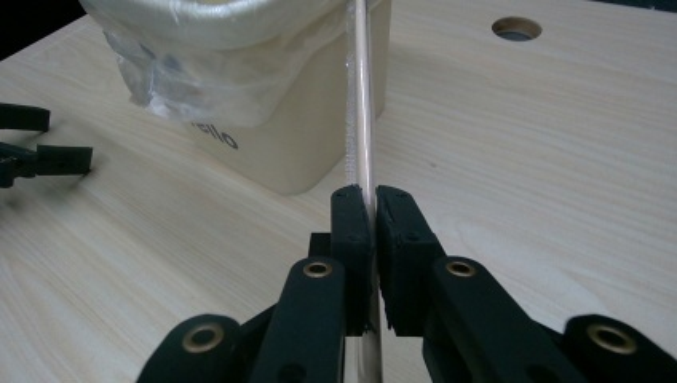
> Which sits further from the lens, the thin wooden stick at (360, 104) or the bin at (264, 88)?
That would be the bin.
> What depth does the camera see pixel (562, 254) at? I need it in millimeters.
The depth is 219 millimeters.
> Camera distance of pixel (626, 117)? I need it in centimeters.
Pixel (626, 117) sits about 28.2 centimeters away.
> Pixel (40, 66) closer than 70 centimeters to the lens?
Yes
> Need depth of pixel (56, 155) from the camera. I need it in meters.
Approximately 0.274 meters.
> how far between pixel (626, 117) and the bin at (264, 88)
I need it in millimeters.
They're about 293 millimeters apart.
